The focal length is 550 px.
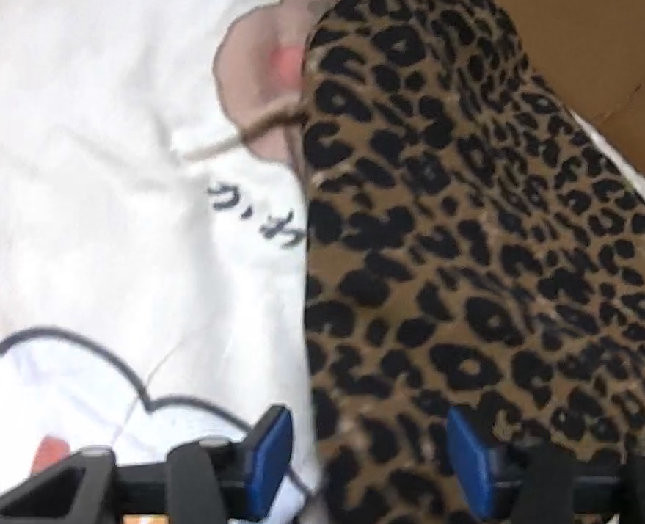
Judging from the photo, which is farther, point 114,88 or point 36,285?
point 114,88

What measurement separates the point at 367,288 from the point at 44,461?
0.490ft

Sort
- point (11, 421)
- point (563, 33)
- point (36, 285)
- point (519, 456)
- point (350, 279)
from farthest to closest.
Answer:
point (563, 33), point (350, 279), point (36, 285), point (11, 421), point (519, 456)

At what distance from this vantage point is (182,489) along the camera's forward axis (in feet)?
0.270

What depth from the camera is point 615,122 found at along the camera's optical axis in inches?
21.07

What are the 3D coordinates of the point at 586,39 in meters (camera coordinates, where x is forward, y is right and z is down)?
(0.490, 0.272, -0.238)

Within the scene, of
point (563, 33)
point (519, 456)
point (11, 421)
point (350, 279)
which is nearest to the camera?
point (519, 456)

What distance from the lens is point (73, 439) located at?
167mm

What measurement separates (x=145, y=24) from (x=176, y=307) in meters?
0.164

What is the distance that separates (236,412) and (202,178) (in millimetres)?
107

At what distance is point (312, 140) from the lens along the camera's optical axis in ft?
0.862

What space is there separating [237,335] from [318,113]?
119mm

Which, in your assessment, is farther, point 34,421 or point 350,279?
point 350,279

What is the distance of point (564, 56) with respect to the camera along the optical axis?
1.694 ft

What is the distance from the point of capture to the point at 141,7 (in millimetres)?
273

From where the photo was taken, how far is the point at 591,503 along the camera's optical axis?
0.084m

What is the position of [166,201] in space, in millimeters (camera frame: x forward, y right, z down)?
(231, -68, -27)

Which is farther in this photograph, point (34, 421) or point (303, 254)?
point (303, 254)

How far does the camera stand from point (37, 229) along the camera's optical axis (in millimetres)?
195

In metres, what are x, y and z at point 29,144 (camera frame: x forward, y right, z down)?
(0.209, -0.129, -0.051)

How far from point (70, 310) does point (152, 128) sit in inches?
3.89

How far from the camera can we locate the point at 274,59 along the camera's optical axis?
0.301 meters
